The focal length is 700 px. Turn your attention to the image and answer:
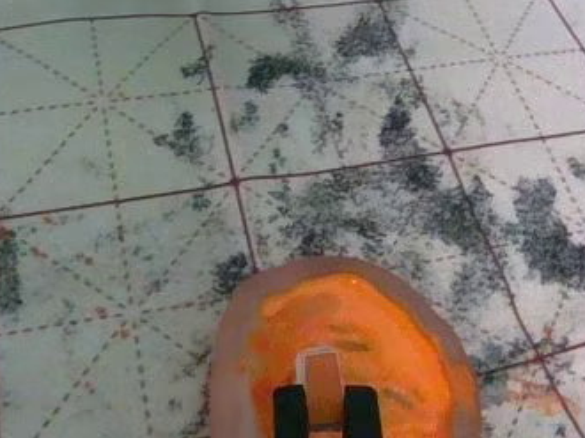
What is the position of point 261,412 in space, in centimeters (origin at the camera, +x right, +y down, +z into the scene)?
(-1.0, 6.4, 23.5)

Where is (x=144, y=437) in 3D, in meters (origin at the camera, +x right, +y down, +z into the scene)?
(-0.050, 0.074, 0.240)

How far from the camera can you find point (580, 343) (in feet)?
0.892

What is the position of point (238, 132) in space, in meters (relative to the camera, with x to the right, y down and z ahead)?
(-0.024, -0.039, 0.308)

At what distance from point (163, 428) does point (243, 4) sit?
20.9 centimetres

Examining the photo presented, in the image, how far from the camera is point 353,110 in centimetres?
32.1

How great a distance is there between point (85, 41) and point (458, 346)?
0.701 ft

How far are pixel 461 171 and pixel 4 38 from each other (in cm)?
21.8

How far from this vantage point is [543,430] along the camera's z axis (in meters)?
0.253

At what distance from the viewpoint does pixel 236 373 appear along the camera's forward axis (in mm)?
241

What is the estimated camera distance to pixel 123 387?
248 millimetres

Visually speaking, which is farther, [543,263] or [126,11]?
[126,11]

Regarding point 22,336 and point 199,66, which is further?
point 199,66

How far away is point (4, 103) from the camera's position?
30.0 cm

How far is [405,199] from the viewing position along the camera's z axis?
300mm

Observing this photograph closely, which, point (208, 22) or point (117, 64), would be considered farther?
point (208, 22)

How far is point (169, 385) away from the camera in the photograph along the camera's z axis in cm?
25.0

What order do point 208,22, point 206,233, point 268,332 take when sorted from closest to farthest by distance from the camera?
1. point 268,332
2. point 206,233
3. point 208,22

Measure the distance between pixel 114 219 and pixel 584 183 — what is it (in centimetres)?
20.7

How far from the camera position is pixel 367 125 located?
0.319 m

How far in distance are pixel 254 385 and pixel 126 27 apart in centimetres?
18.5

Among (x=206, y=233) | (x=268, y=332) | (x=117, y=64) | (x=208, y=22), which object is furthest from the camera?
(x=208, y=22)

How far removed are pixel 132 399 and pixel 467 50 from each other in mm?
231
